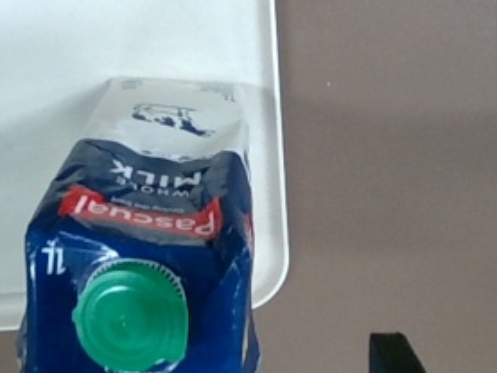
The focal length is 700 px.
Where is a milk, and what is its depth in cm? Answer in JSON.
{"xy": [144, 289], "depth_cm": 20.4}
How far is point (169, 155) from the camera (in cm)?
29.1
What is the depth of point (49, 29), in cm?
39.1
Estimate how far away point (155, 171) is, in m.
0.28
